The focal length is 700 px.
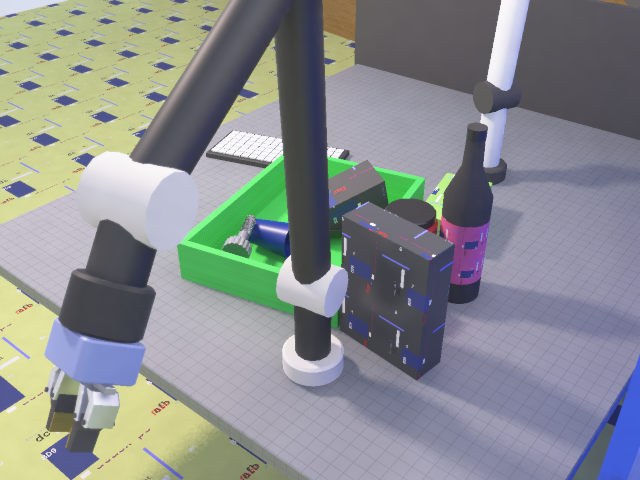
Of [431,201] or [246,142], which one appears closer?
[431,201]

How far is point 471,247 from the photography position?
3.613 ft

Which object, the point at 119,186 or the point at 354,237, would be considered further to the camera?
the point at 354,237

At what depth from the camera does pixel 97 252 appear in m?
0.58

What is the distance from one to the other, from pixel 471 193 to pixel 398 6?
41.69 inches

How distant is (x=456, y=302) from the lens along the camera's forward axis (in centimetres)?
116.2

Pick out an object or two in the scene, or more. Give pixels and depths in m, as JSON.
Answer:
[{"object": "cup", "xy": [271, 236], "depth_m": 1.239}, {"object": "box", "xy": [395, 288], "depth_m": 0.968}]

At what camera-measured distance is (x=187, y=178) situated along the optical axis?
58.9cm

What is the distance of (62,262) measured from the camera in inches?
49.73

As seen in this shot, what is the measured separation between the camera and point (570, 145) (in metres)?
1.66

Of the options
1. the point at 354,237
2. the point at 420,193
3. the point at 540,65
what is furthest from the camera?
the point at 540,65

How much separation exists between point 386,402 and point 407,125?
3.062 ft

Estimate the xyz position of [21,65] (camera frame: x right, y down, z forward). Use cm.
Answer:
(-181.3, -106.0, 426.4)

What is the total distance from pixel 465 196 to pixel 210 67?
1.807 ft

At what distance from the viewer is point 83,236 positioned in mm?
1334

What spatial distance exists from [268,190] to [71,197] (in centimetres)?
41.5

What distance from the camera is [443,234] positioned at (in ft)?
3.66

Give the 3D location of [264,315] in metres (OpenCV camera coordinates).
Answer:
(-0.090, 0.123, 1.139)
